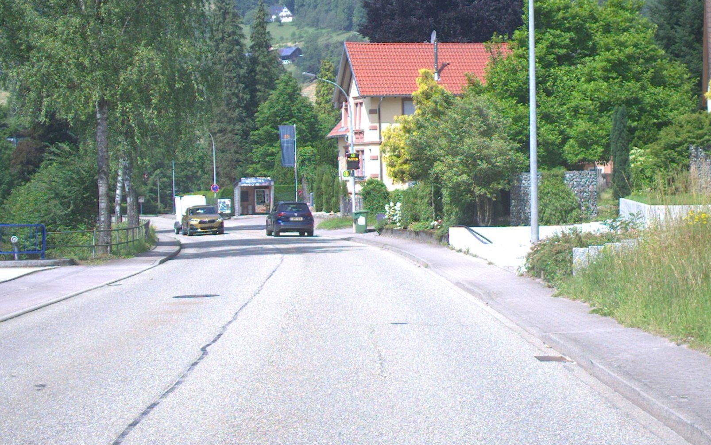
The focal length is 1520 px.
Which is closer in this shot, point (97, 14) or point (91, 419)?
point (91, 419)

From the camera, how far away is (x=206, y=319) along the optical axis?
20.5 m

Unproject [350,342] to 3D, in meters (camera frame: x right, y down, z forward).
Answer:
(-0.06, 1.31, 16.72)

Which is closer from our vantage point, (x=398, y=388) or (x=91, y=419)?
(x=91, y=419)

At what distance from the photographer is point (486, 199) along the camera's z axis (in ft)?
156

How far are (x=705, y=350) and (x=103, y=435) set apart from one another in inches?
248

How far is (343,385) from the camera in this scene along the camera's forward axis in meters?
12.8

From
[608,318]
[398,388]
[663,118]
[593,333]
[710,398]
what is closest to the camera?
[710,398]

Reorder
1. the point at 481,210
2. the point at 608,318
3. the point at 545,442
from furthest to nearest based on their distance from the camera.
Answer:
the point at 481,210 > the point at 608,318 > the point at 545,442

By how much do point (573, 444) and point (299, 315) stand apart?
11318 millimetres

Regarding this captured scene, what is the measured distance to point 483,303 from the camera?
23.0 meters

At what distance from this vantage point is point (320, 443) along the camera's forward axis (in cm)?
976

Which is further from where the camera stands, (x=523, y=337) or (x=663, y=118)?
(x=663, y=118)

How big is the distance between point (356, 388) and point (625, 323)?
20.7ft

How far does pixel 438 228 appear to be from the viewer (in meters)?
54.1

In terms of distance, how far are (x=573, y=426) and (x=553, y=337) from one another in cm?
636

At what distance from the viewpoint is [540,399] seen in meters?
11.9

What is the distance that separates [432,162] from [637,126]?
7.86m

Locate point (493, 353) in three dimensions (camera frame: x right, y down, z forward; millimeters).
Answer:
(1416, 1325, 15528)

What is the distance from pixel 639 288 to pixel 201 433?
10.6 meters

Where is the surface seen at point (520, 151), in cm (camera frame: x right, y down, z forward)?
(508, -216, 4666)

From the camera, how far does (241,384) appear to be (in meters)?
12.9

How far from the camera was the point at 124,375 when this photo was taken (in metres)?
13.8
